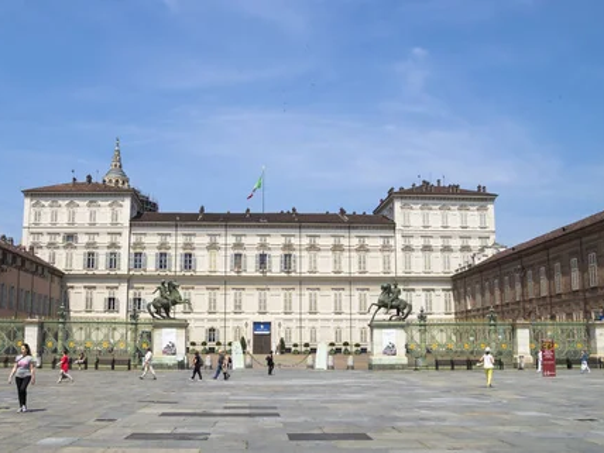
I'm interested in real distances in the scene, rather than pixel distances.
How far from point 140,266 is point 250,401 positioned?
58323 mm

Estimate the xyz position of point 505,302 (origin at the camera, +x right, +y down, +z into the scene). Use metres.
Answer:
(18.18, 6.81, 62.86)

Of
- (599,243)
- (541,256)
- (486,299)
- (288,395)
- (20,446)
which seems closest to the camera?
(20,446)

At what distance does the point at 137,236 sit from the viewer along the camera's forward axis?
245ft

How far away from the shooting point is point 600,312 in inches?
1842

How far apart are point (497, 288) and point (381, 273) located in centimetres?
1424

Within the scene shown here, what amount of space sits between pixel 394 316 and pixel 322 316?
37.4 metres

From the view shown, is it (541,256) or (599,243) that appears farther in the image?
(541,256)

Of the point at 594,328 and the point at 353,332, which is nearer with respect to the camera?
the point at 594,328

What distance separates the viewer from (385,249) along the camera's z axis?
76452 mm

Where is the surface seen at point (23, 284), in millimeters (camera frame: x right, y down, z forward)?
(-26204, 5445, 64090)

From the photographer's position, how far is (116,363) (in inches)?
1431

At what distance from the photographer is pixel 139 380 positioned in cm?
2749

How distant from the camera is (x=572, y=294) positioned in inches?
2004

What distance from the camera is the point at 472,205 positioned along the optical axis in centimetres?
7734

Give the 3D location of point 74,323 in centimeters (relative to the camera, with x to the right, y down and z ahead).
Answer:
(-1183, 506, 3551)

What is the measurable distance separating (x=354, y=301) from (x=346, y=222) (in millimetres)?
8697

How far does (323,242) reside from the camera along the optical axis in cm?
7632

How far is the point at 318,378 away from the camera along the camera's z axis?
29643 millimetres

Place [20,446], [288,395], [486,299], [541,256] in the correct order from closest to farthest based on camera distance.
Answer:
[20,446]
[288,395]
[541,256]
[486,299]

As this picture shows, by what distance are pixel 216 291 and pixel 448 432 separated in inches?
2497

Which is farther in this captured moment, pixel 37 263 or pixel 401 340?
pixel 37 263

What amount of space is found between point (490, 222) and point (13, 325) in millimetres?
55430
